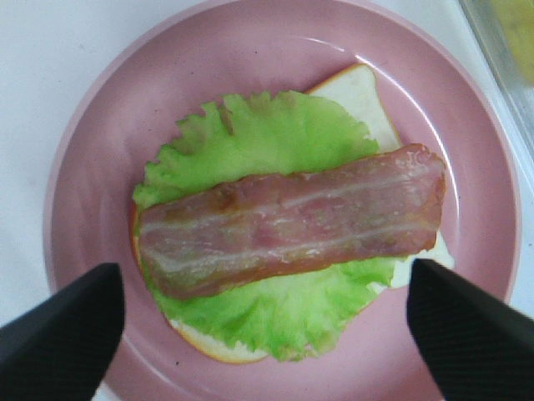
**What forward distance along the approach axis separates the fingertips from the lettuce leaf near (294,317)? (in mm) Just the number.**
46

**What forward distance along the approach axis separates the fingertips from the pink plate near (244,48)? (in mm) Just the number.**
95

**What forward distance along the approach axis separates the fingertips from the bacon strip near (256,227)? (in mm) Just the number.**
41

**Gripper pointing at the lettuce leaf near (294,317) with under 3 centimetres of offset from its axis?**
no

